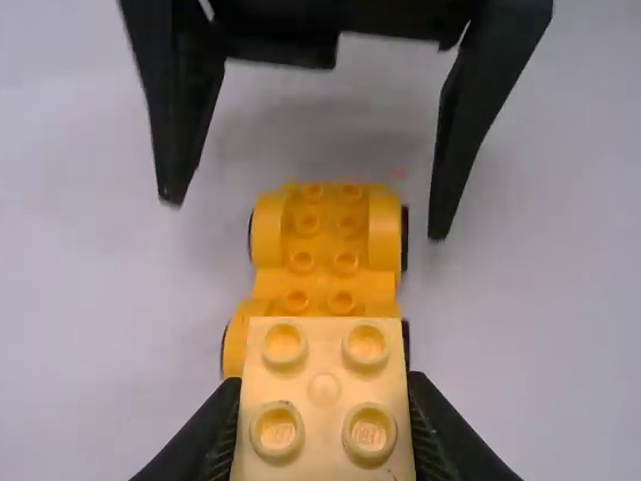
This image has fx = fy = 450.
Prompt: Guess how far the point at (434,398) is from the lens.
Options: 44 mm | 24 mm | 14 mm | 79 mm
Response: 79 mm

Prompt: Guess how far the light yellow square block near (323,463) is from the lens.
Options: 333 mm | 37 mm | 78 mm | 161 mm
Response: 78 mm

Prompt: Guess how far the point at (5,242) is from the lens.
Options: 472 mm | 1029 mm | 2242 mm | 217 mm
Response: 217 mm

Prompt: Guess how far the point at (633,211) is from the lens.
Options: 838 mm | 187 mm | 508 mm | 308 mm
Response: 187 mm

